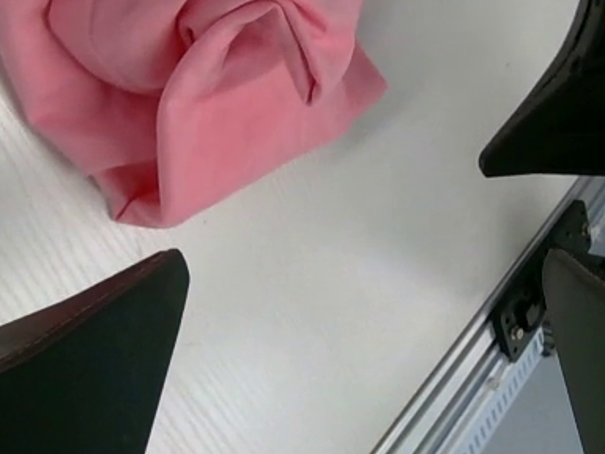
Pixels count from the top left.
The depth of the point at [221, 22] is 24 cm.
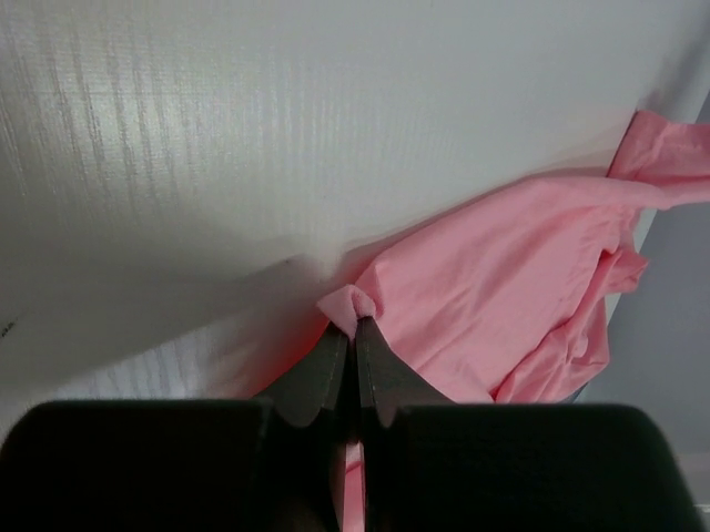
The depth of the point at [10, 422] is 9 cm.
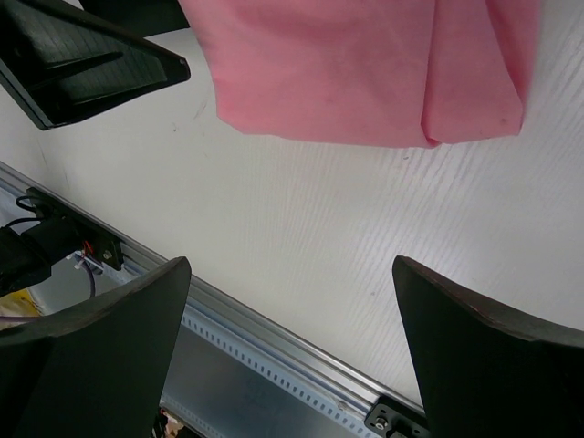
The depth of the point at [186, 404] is 75 cm.
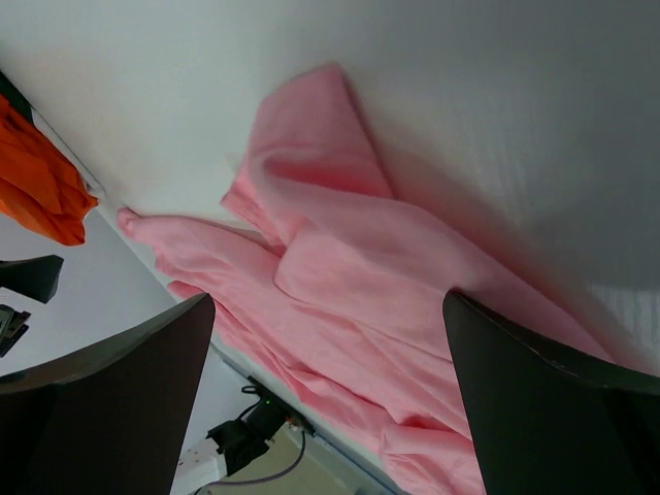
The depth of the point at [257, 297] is 34 cm.
